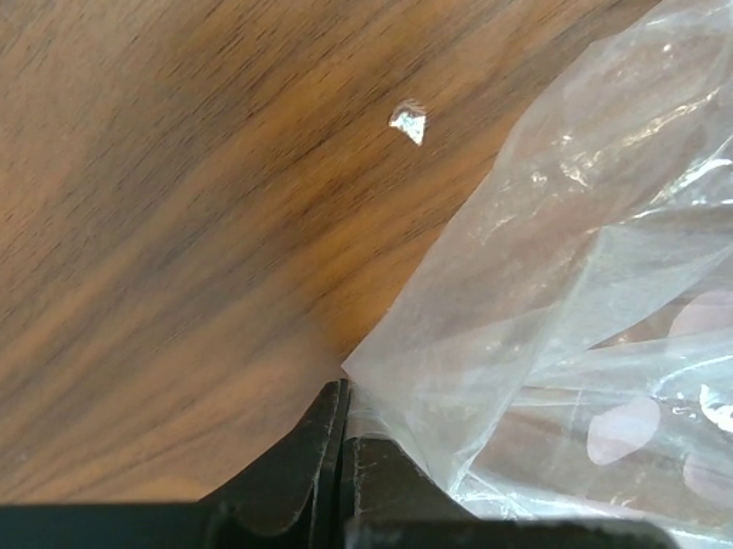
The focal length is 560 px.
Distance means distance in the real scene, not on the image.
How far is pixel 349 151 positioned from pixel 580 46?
50 millimetres

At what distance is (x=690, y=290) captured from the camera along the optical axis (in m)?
0.13

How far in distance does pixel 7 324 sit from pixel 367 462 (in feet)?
0.35

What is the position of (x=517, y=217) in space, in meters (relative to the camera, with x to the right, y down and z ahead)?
(0.035, -0.013, 0.128)

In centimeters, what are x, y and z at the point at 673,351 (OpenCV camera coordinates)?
(8.1, 2.0, 14.3)

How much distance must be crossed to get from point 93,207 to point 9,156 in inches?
0.72

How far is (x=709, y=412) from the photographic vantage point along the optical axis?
15.3 cm

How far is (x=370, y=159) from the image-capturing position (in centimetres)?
12.1

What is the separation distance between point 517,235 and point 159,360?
99mm

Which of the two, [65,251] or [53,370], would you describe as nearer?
[65,251]

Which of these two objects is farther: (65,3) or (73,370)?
(73,370)

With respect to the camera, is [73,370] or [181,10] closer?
[181,10]

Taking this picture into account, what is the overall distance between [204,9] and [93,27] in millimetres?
21

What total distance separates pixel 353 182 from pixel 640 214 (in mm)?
65

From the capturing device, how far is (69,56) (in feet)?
0.35

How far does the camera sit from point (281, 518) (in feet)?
0.23

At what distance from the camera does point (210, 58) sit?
10.8cm

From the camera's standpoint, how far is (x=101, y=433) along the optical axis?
0.17m

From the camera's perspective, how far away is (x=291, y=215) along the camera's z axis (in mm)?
128

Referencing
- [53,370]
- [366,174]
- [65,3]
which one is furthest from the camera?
[53,370]

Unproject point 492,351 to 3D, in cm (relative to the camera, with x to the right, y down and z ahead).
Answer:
(3.3, 2.1, 14.6)

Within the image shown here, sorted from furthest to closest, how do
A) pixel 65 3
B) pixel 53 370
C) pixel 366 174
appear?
1. pixel 53 370
2. pixel 366 174
3. pixel 65 3

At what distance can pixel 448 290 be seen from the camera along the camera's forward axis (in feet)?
0.46
